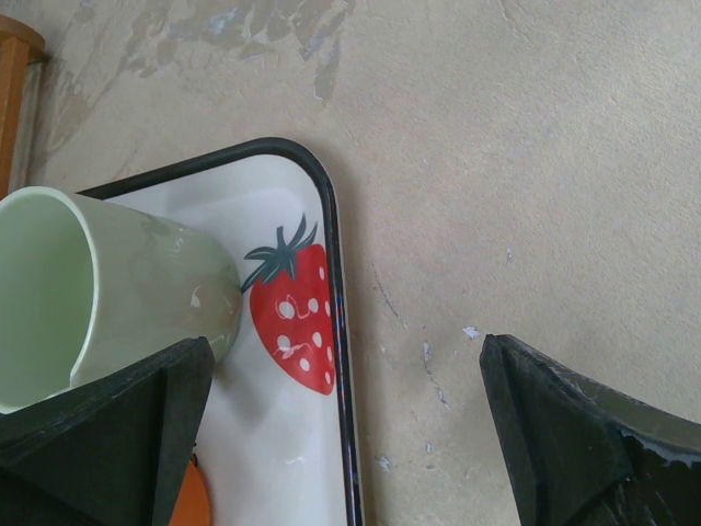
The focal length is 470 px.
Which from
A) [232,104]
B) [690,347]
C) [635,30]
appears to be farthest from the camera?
[232,104]

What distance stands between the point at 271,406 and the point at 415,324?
0.274 feet

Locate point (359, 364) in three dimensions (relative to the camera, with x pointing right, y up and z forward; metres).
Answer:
(0.005, -0.047, 0.220)

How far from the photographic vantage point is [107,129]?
1.041 feet

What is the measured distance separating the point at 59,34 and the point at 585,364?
409mm

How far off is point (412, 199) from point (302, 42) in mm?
113

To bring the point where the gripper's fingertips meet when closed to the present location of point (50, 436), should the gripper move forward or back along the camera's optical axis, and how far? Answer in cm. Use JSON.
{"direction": "back", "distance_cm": 7.1}

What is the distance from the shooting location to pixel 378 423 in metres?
0.212

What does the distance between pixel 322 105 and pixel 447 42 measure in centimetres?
7.0

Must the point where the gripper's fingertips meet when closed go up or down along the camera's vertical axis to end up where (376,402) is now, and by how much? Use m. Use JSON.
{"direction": "down", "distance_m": 0.037}

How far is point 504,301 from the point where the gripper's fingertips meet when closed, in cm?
8.2

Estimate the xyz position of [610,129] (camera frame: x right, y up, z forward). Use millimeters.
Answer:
(106, 54, 186)

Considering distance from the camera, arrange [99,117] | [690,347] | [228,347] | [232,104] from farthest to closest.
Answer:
[99,117] > [232,104] > [228,347] > [690,347]

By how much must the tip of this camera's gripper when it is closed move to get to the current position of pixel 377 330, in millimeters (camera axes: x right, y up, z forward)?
(13, -5, 70)

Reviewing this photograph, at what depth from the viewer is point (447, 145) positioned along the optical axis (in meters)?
0.216

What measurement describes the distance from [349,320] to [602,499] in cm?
15.6

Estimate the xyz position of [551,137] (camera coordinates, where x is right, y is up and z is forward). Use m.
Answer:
(0.086, 0.053, 0.196)

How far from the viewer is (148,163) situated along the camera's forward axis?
0.973ft

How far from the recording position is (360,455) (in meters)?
0.214

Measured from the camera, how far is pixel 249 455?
23.5cm

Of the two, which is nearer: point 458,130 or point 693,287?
point 693,287

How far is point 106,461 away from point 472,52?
0.694 ft

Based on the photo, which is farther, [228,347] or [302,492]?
[228,347]

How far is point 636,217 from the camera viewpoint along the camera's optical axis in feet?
0.584

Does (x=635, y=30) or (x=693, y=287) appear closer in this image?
(x=693, y=287)

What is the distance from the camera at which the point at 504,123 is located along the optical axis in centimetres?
20.6

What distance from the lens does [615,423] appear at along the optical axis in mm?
75
